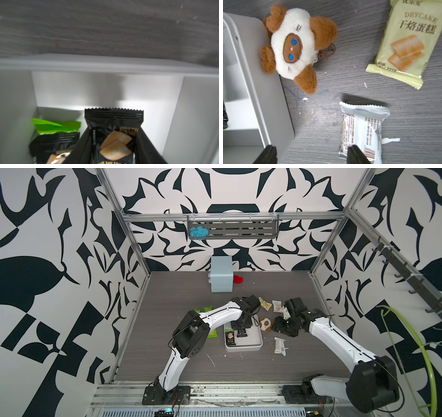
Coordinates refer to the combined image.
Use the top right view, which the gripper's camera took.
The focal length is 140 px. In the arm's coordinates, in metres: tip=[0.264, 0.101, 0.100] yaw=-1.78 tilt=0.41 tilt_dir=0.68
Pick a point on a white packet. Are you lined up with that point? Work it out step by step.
White packet: pixel (361, 131)
Spot straight below the gripper: (340, 98)
Gap right in the image ≈ 0.029 m
Gap up in the image ≈ -0.029 m
Image right, in the arm's axes = (cos(yaw), sin(yaw)) = (cos(-1.78), sin(-1.78)) = (-0.208, -0.978)
Image up, in the arm's axes = (-sin(yaw), cos(yaw)) = (0.978, -0.208)
Move = gap right × image right + gap up × image up = 0.029 × (-0.208, -0.978) + (-0.029) × (0.978, -0.208) = (-0.034, -0.022) m
Target = tip + move = (0.264, 0.101) + (-0.034, -0.022) = (0.230, 0.079) m
Length of the move = √((-0.034)² + (-0.022)²) = 0.040 m
Lined up (within 0.02 m)? 0.040 ≥ 0.02, so no
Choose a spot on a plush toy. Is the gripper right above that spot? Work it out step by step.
Plush toy: pixel (292, 44)
Spot straight below the gripper: (340, 98)
Gap right in the image ≈ -0.045 m
Gap up in the image ≈ 0.065 m
Image right, in the arm's axes = (cos(yaw), sin(yaw)) = (cos(-1.78), sin(-1.78)) = (-0.208, -0.978)
Image up, in the arm's axes = (-sin(yaw), cos(yaw)) = (0.978, -0.208)
Move = gap right × image right + gap up × image up = -0.045 × (-0.208, -0.978) + 0.065 × (0.978, -0.208) = (0.073, 0.030) m
Target = tip + move = (0.264, 0.101) + (0.073, 0.030) = (0.337, 0.131) m
Length of the move = √(0.073² + 0.030²) = 0.079 m
Lined up (within 0.02 m)? 0.079 ≥ 0.02, so no
